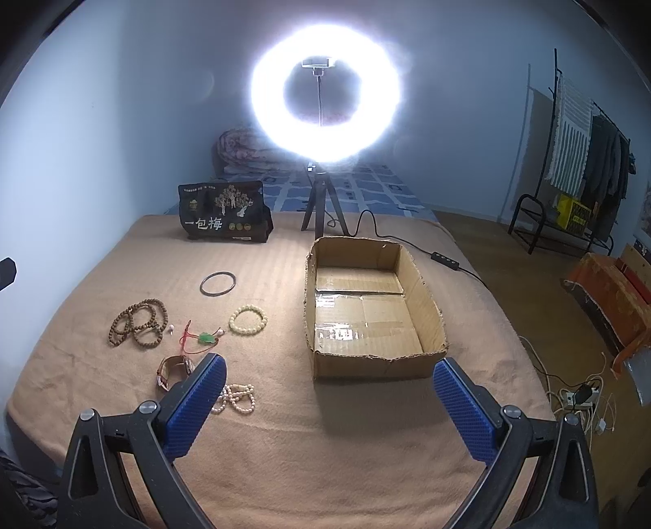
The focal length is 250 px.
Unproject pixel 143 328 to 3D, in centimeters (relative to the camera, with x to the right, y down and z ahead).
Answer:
(-30.7, 7.7, 32.7)

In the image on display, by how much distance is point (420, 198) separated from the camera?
179.8cm

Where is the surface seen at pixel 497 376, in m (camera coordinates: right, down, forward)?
(0.257, 0.143, 0.297)

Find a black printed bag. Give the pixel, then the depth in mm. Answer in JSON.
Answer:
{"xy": [224, 214], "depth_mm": 538}

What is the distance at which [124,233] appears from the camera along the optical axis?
0.582 meters

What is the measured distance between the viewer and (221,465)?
7.76 inches

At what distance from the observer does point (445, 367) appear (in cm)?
9.4

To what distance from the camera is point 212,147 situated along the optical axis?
1.088m

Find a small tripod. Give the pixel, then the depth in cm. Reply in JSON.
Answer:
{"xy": [322, 208], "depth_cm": 51.8}

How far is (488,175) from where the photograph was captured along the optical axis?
1.614 metres

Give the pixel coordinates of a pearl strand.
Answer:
[238,399]

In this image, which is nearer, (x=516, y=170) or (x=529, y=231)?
(x=516, y=170)

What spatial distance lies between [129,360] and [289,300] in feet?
0.950

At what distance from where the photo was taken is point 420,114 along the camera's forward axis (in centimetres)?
140.1

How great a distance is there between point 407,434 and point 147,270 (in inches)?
22.71

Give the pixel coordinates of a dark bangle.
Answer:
[218,283]

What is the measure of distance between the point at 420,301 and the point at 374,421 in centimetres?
19.5

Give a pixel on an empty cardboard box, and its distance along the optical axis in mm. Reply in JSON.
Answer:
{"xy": [374, 364], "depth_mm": 262}

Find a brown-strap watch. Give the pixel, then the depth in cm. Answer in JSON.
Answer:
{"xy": [175, 370], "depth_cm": 28.4}

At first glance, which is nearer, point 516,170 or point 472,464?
point 472,464

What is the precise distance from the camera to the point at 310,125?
429 millimetres

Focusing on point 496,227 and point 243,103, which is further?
point 496,227

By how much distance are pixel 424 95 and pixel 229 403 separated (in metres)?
1.976
